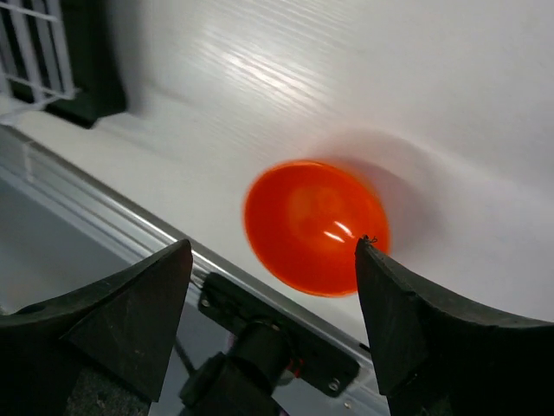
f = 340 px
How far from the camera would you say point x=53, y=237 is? Depth: 52.8 centimeters.
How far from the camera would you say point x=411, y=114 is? Depth: 23.7 centimeters.
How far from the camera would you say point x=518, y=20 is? Depth: 19.2 centimeters.
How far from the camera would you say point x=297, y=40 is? Depth: 24.8 centimeters.
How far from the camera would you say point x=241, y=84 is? Depth: 28.2 centimeters.
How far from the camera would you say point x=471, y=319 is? Depth: 6.6 centimeters.
